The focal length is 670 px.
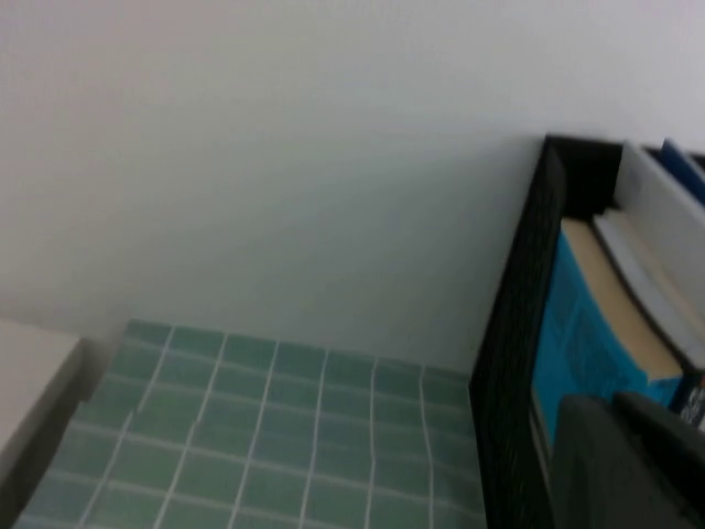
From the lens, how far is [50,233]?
64.6 centimetres

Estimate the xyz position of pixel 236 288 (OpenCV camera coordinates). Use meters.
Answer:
(-0.120, 0.018, 0.680)

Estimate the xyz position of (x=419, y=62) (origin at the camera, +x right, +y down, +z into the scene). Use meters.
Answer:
(0.053, -0.170, 0.549)

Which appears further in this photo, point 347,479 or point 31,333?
point 31,333

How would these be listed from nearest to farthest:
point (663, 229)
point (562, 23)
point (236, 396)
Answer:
point (663, 229) < point (562, 23) < point (236, 396)

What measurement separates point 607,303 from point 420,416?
1.017 ft

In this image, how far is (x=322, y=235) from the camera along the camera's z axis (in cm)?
64.5

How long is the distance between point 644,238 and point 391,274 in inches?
10.21

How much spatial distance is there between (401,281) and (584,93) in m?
0.242

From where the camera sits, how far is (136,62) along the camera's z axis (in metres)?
0.556

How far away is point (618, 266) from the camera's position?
43.7 cm

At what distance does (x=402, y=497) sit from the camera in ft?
1.853

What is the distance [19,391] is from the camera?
1.943ft

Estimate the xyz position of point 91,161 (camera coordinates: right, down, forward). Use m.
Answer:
(-0.236, -0.098, 0.605)

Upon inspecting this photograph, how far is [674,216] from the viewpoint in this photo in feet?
1.410

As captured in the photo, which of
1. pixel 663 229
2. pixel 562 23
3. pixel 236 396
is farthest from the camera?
pixel 236 396

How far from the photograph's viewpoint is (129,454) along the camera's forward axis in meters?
0.545

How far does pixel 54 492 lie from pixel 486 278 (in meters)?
0.421

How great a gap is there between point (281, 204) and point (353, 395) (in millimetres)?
205

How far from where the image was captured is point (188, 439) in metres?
0.570

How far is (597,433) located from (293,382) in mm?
592

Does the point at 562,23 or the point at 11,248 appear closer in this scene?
the point at 562,23

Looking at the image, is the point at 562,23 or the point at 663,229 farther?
the point at 562,23
